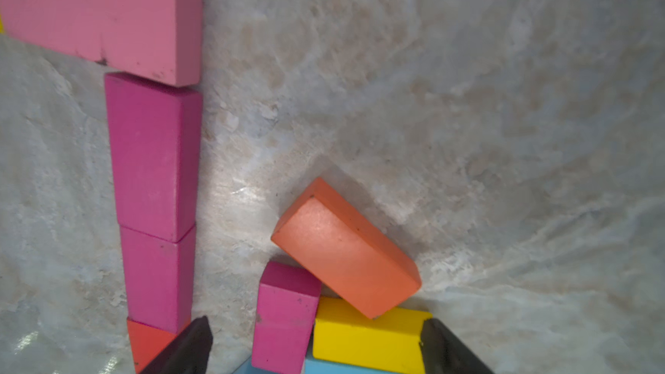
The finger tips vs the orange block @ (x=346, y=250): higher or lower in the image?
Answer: lower
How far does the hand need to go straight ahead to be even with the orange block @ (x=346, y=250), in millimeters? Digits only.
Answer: 20
